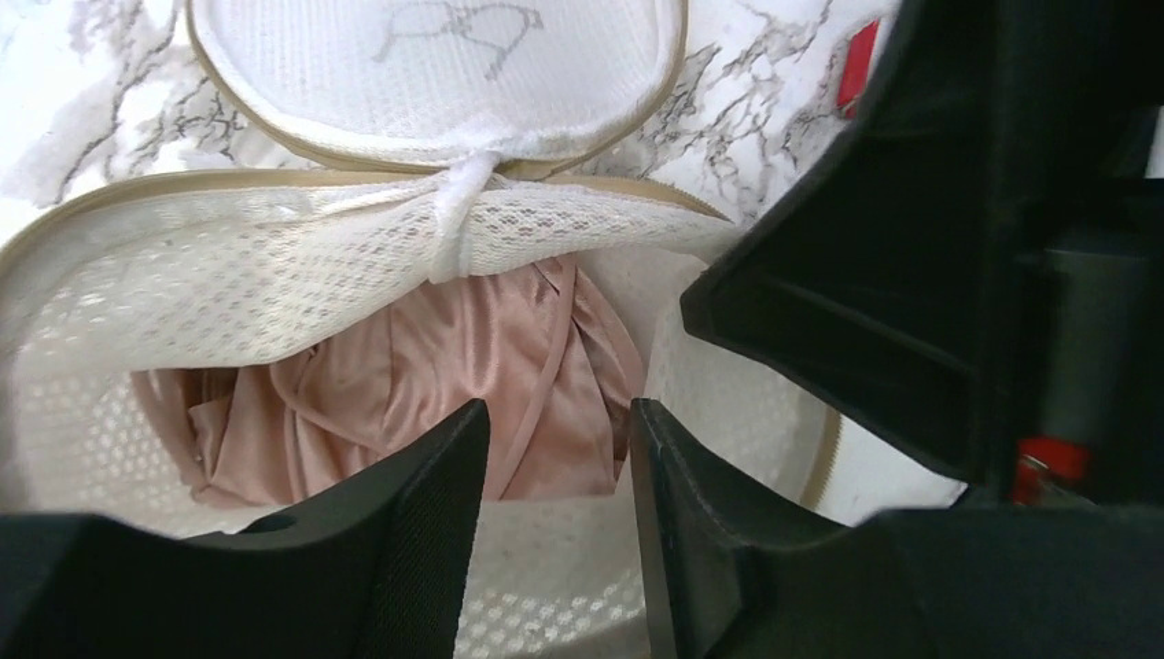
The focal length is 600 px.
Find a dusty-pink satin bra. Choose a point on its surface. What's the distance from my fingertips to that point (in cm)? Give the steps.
Where the fingertips would meet: at (558, 411), depth ≈ 14.9 cm
Dusty-pink satin bra: at (511, 339), depth ≈ 20.5 cm
Forward = object depth − fingertip depth = 20.5 − 14.9 = 5.6 cm
Right of the fingertips ≈ -1.9 cm
Down from the fingertips ≈ -1.8 cm
Distance = √(forward² + right² + down²) = √(5.6² + (-1.9)² + (-1.8)²) = 6.2 cm
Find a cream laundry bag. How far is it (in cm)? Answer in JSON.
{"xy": [459, 216], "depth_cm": 13.6}
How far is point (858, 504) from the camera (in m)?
0.247
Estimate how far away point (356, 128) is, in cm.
15.9
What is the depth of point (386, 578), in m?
0.068
